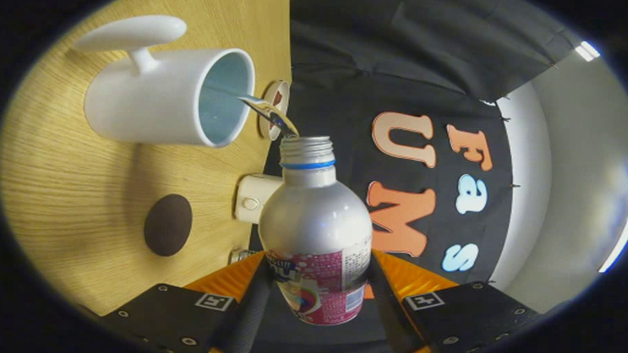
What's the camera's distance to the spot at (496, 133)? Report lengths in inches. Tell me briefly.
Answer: The camera sees the spot at (496, 133) at a depth of 36 in.
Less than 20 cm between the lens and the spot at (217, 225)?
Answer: No
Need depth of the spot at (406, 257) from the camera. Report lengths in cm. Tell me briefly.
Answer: From the viewpoint of this photo, the spot at (406, 257) is 78 cm away.
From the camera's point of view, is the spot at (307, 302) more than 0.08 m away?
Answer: Yes
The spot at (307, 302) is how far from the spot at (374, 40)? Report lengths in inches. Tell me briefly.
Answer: A string stretched from the spot at (374, 40) to the spot at (307, 302) would measure 41 in.
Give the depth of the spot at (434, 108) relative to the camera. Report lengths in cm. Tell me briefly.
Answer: Along the camera's viewing axis, the spot at (434, 108) is 91 cm out.
